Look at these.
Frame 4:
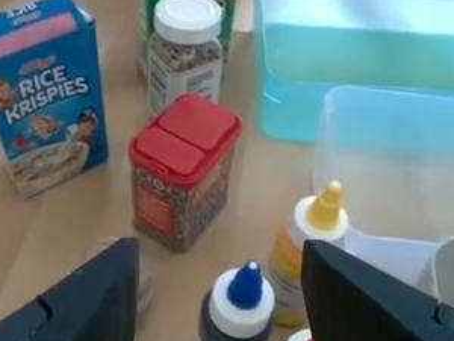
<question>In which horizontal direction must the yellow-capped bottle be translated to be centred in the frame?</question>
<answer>Left.</answer>
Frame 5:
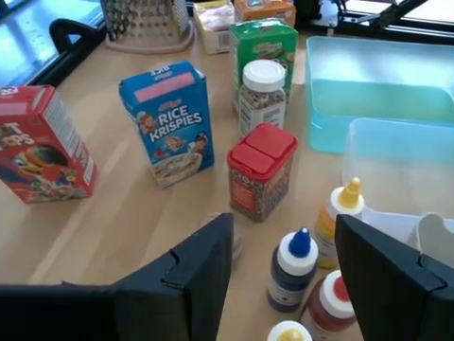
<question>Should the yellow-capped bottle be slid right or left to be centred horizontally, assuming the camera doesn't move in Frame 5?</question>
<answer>Left.</answer>
